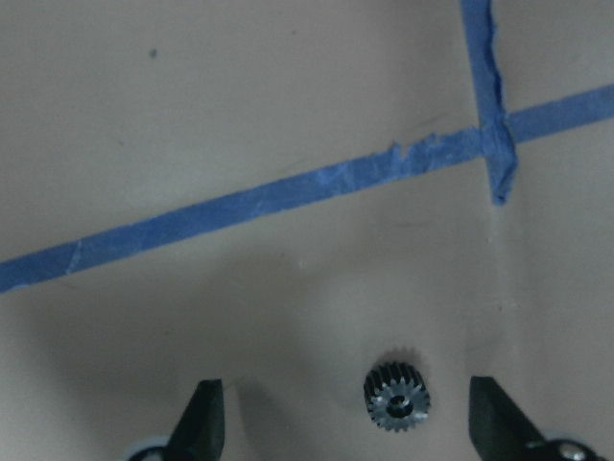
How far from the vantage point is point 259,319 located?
0.501 feet

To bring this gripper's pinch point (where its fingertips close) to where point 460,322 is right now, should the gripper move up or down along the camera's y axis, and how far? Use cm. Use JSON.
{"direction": "up", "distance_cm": 2.6}

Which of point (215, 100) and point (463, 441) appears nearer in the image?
point (215, 100)

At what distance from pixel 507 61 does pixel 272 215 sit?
85 millimetres

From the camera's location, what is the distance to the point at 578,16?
130mm

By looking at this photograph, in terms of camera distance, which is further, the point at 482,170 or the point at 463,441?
the point at 463,441

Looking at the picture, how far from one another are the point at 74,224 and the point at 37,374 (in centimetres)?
5.8

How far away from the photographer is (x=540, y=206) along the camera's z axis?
0.145m

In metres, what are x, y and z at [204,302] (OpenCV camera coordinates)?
(-0.035, 0.024, 0.150)

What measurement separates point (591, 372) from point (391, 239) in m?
0.092

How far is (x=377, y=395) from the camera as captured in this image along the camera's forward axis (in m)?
0.151

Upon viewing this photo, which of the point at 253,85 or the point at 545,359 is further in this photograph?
the point at 545,359

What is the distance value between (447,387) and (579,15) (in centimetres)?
12.8

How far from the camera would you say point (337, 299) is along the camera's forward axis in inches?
5.97

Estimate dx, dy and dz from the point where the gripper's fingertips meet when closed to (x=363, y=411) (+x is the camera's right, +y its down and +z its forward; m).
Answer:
(0.007, 0.009, 0.004)

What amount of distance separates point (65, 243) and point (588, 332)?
181 millimetres

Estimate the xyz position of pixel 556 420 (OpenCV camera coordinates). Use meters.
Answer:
(0.094, 0.071, 0.168)

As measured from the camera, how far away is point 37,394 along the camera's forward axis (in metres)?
0.158

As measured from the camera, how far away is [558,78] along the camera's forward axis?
134 millimetres

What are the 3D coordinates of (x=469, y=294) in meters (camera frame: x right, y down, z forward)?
(0.055, 0.021, 0.152)

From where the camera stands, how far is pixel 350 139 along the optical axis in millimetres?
137

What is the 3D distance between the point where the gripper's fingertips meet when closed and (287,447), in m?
0.032

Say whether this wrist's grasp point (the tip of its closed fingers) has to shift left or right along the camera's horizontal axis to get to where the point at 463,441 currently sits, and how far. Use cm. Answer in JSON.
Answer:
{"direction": "right", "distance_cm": 4.6}

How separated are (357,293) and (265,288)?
31 millimetres

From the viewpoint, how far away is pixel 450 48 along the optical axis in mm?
131
